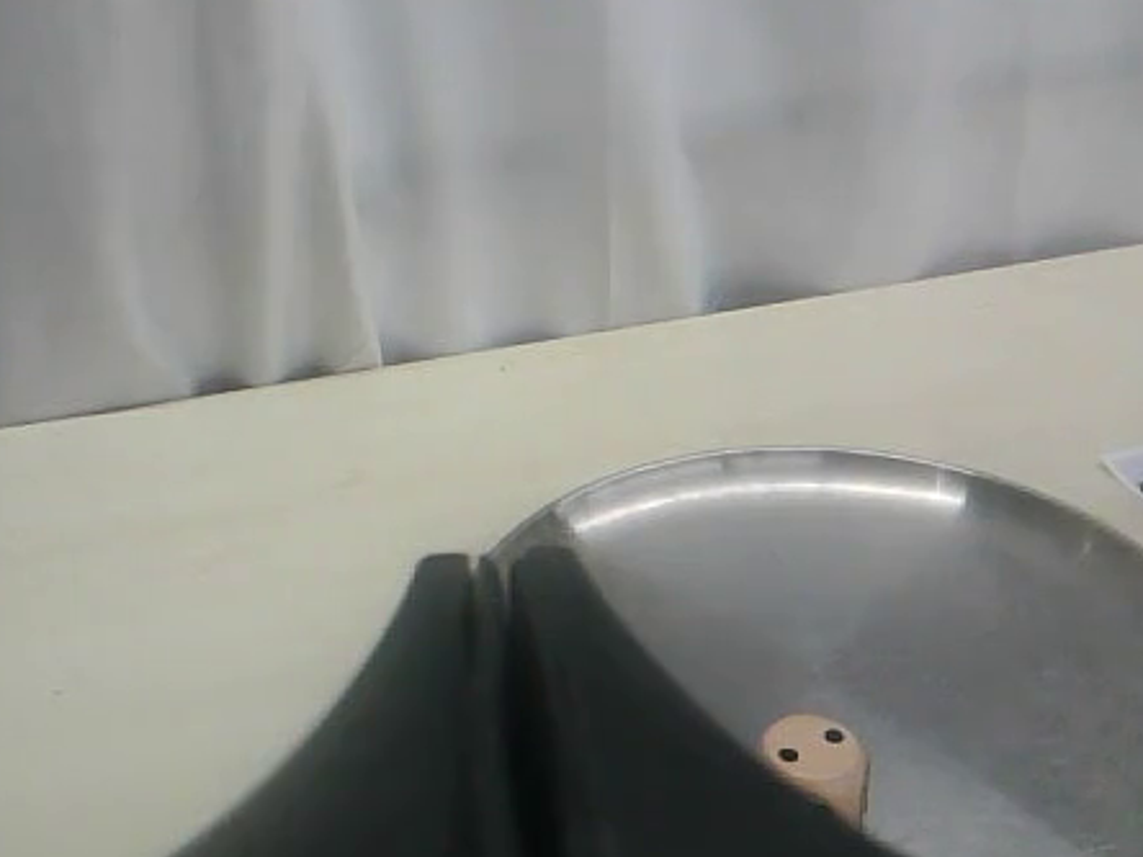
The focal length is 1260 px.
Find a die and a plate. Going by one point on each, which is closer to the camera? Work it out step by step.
Die: pixel (817, 763), depth ≈ 35.9 cm
Plate: pixel (1012, 654), depth ≈ 42.7 cm
Comparison: 35.9 < 42.7
Answer: die
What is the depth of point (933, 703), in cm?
40.8
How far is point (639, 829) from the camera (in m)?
0.071
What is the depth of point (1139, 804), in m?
0.365
